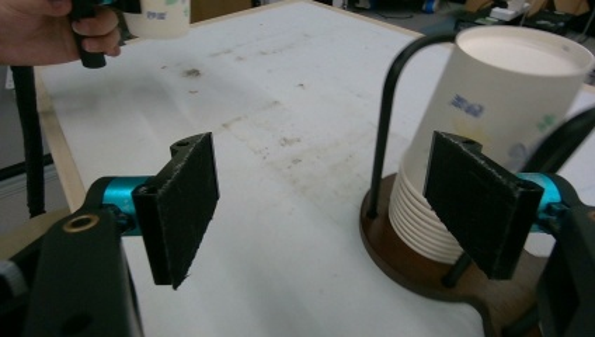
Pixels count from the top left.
more distant of point <418, 291> / point <531, 209> = Point <418, 291>.
point <512, 195> range from camera = 3 in.
camera range to point <445, 21> = 100 in.
further back: point <388, 298> or point <82, 47> = Point <82, 47>.
depth to point <214, 247> = 9 in.
point <418, 291> to point <82, 47> straight line = 15 in.
direct distance point <531, 209>–point <445, 21> = 118 in.
